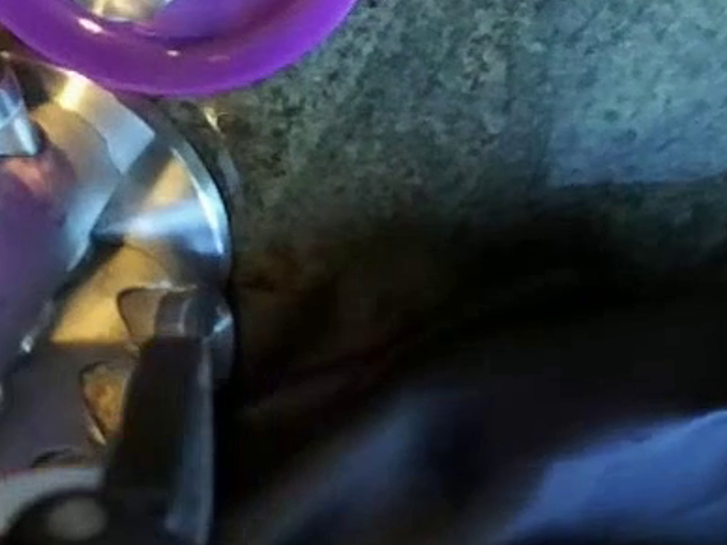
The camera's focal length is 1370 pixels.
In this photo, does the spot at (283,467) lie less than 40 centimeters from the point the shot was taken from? no
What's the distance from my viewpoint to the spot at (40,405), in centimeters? 50.5 centimeters
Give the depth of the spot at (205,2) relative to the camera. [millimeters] 565 millimeters
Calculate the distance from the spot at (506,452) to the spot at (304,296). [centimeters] 15.0 centimeters
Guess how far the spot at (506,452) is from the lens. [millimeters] 541 millimeters
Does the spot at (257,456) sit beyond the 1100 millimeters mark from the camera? no
